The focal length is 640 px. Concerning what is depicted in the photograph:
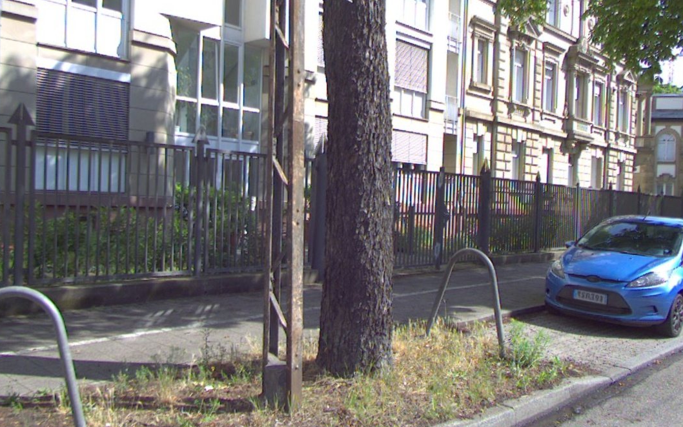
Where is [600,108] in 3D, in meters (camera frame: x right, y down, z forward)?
(13.84, -5.41, 35.65)

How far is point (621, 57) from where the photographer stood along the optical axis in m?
17.0

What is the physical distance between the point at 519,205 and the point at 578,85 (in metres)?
18.5

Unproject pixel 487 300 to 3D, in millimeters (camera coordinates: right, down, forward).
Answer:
(2095, 1217, 9467)

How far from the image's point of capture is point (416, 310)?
27.5 ft

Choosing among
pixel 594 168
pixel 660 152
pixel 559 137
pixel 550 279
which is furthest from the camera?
pixel 660 152

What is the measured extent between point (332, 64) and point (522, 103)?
24.8 metres

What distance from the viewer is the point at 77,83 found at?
1334 cm

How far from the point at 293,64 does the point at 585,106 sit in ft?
106

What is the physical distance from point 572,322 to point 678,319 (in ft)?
4.05

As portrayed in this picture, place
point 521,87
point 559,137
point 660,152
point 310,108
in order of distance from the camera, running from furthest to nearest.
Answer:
point 660,152
point 559,137
point 521,87
point 310,108

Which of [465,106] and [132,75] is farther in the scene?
[465,106]

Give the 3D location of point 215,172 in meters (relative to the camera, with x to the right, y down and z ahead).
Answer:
(-3.36, -1.06, 16.75)

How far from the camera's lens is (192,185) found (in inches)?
341

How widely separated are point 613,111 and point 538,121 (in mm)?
9140

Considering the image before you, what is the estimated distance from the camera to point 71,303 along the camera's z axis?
7.27 metres

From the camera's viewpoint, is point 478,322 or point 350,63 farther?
point 478,322

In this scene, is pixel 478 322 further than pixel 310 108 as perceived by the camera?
Yes

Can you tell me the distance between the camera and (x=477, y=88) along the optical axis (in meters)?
25.6

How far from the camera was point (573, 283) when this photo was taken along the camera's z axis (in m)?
8.77

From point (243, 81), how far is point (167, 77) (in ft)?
15.5

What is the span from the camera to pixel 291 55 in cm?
411

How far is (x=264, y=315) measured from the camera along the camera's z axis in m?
7.47
